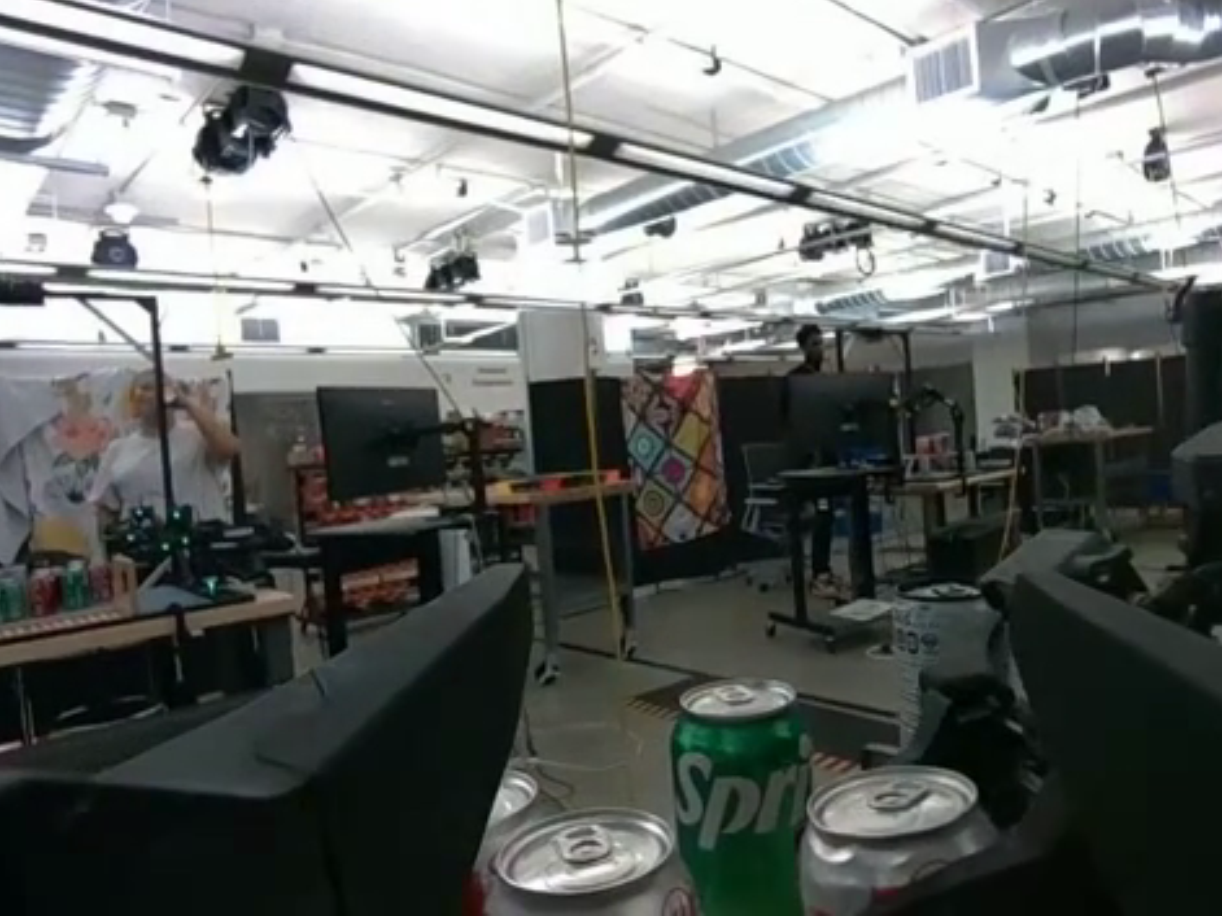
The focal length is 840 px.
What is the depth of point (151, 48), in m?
2.188
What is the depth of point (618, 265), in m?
5.478
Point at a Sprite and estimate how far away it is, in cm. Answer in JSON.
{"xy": [738, 733], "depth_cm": 36.5}
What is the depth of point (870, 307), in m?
5.627
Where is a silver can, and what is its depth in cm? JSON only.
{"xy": [901, 823], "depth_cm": 25.2}
